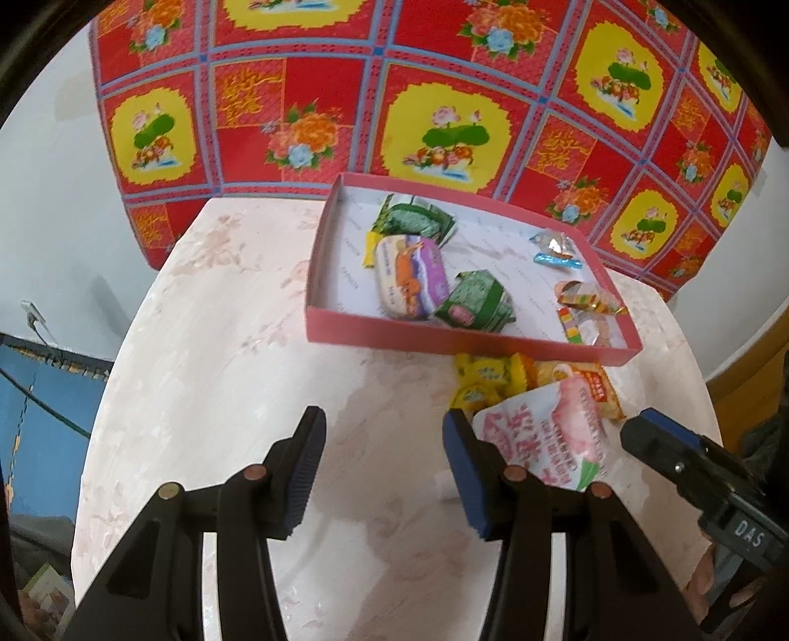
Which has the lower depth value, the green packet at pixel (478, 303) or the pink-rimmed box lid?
green packet

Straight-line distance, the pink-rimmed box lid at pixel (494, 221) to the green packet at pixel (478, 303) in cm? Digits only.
16.9

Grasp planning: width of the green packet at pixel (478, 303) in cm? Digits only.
4.1

